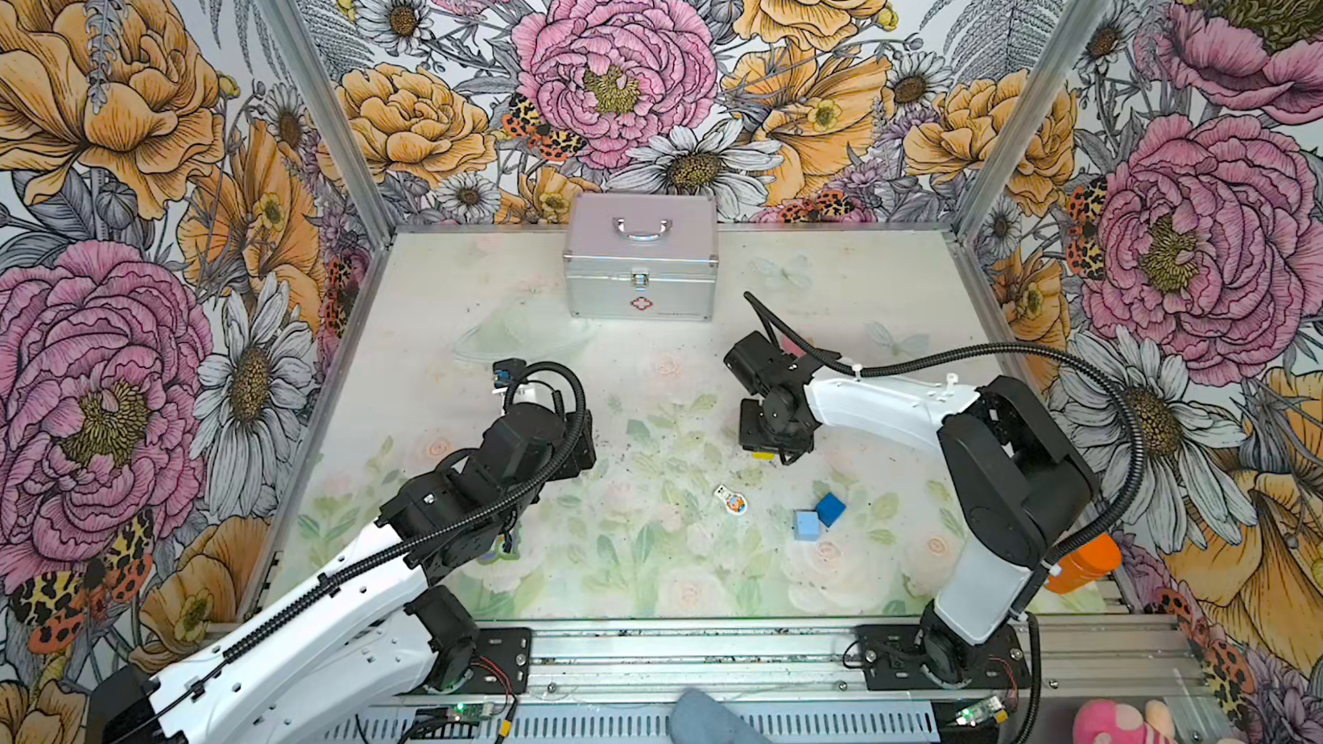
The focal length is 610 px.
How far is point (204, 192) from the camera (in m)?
0.775
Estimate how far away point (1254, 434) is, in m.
0.687
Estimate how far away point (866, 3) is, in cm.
93.3
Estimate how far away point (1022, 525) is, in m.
0.471
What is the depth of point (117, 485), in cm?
65.1
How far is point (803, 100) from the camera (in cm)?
105.6
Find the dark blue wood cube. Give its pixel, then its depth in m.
(828, 508), 0.856 m
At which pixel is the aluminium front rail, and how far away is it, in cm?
(585, 687), 74.5 cm
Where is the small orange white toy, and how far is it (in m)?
(735, 503), 0.869 m
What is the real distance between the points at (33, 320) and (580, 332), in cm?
68.0
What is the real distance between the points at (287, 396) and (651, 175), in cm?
72.5
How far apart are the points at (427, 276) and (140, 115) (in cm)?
53.3
